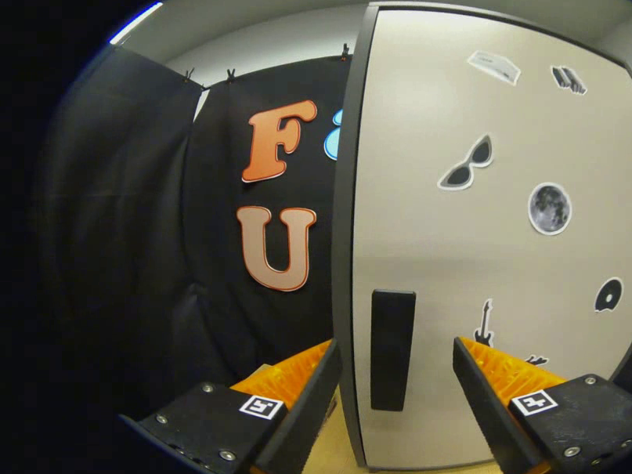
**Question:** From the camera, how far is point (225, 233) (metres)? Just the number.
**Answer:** 0.866

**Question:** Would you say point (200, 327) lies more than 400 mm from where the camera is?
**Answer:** Yes.

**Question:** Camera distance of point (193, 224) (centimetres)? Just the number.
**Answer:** 91.2

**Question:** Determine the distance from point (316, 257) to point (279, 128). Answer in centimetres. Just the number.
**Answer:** 48.5

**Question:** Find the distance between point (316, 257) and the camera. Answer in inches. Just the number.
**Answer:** 28.3

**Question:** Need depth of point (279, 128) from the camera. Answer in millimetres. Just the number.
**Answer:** 771

